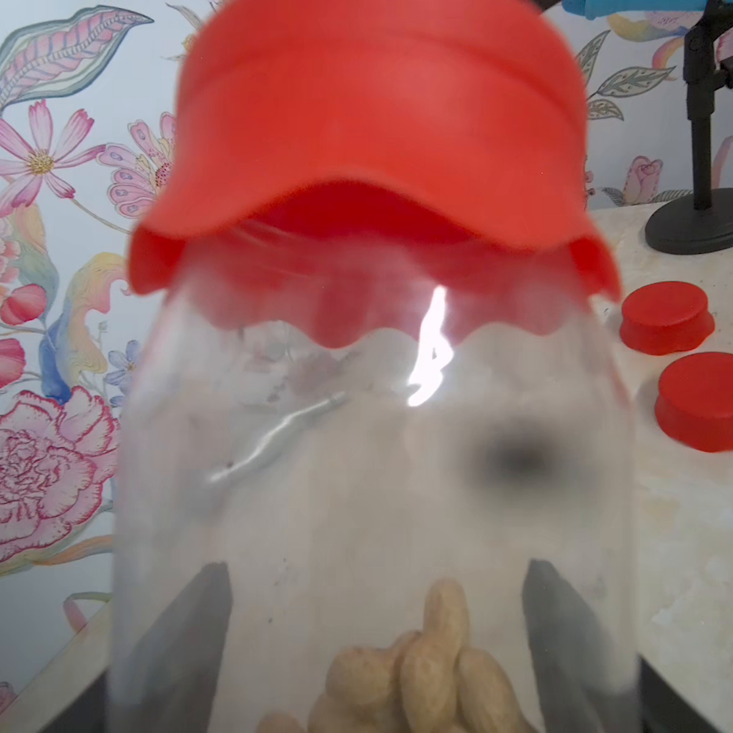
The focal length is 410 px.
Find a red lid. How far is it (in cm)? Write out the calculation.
Pixel: (713, 405)
Opposite edges: (713, 352), (719, 450)
Span in the image = sqrt((719 - 713)^2 + (450 - 352)^2) = 98 px
Real span ≈ 7.2 cm
Distance from the camera = focal length * real span / span in the image = 410 * 7.2 / 98 = 30.1 cm
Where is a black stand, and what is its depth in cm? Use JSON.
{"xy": [710, 220], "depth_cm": 45.5}
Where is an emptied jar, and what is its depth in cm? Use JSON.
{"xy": [444, 561], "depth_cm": 19.2}
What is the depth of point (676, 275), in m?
0.439
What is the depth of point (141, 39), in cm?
40.9
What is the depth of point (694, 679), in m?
0.212
